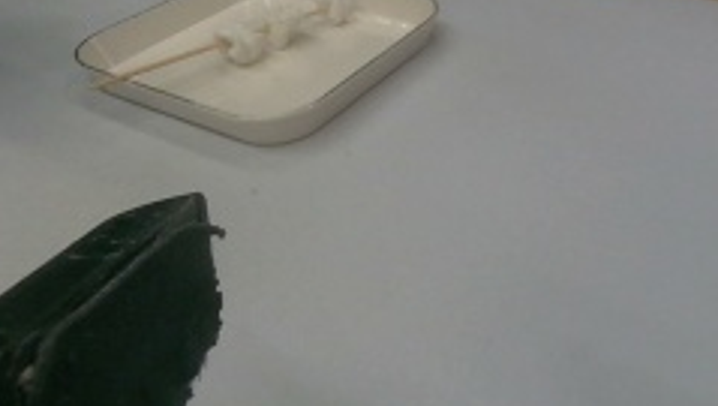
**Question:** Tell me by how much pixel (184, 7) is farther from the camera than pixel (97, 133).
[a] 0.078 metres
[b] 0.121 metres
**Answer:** a

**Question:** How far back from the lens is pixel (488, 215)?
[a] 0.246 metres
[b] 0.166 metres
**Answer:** a

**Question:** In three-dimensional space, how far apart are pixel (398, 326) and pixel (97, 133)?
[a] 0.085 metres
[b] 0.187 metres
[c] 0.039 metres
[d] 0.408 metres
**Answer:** b

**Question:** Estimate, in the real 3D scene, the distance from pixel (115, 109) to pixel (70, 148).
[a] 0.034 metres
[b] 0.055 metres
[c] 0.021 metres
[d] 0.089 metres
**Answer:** a

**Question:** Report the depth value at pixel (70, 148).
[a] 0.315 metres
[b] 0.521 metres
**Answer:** a

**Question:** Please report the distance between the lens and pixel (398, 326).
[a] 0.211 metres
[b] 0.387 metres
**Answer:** a

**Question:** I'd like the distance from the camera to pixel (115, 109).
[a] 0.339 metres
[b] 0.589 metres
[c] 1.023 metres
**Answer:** a

